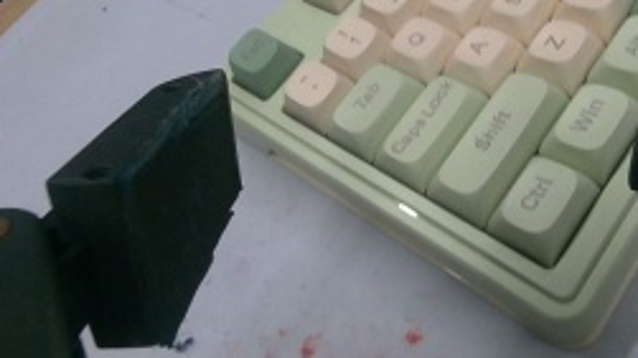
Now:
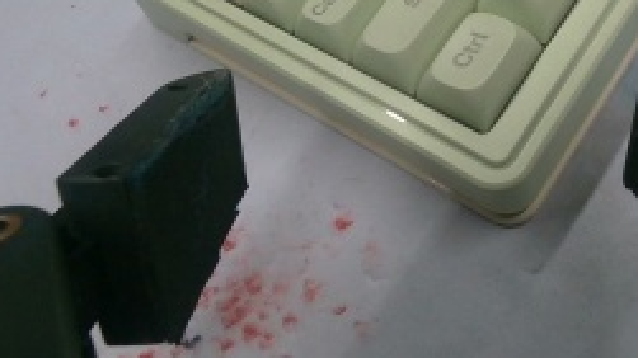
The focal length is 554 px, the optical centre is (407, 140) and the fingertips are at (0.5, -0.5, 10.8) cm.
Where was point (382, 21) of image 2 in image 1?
[456, 162]
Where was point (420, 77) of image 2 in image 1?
[491, 214]
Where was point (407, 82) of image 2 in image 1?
[478, 217]
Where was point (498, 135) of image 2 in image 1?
[562, 271]
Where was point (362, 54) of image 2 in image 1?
[437, 190]
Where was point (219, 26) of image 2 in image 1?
[307, 153]
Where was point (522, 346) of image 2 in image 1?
out of view
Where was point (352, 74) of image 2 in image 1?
[426, 206]
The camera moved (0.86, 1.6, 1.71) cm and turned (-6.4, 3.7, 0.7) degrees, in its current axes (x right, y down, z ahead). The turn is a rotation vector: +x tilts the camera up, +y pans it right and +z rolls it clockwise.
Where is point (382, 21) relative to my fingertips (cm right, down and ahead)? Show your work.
Same point in image 1: (456, 162)
Lens distortion: small
Corrected for the turn = (456, 162) rotated by (6.4, -3.7, -0.7) degrees = (420, 100)
Disparity in y = 100 - 21 = 79 px
Pixels from centre = 100 - 140 = -40 px
Depth = (focal length * move down - pixels from centre * move ahead) / disparity = (554 * 1.6 - (-40) * 1.71) / 79 = (886.4 - (-68.4)) / 79 = 954.8 / 79 = 12.1 cm
Right of the camera = (x - centre x) * depth / focal length = (382 - 407) * 12.1 / 554 = -0.5 cm
Down from the camera = (y - centre y) * depth / focal length = (21 - 140) * 12.1 / 554 = -2.6 cm
From the fingertips = (right, down, depth) - fingertips = (-0.5, -2.6, 12.1) - (0.5, -0.5, 10.8) = (-1.0, -2.1, 1.3) cm
Between the fingers? no
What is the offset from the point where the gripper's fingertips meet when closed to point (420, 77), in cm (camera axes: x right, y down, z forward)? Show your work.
Same point in image 1: (491, 214)
Lens distortion: small
Corrected for the turn = (491, 214) rotated by (6.4, -3.7, -0.7) degrees = (455, 151)
Disparity in y = 151 - 77 = 74 px
Pixels from centre = 151 - 140 = 11 px
Depth = (focal length * move down - pixels from centre * move ahead) / disparity = (554 * 1.6 - 11 * 1.71) / 74 = (886.4 - 18.81) / 74 = 867.59 / 74 = 11.7 cm
Right of the camera = (x - centre x) * depth / focal length = (420 - 407) * 11.7 / 554 = 0.3 cm
Down from the camera = (y - centre y) * depth / focal length = (77 - 140) * 11.7 / 554 = -1.3 cm
From the fingertips = (right, down, depth) - fingertips = (0.3, -1.3, 11.7) - (0.5, -0.5, 10.8) = (-0.2, -0.8, 0.9) cm
Between the fingers? maybe
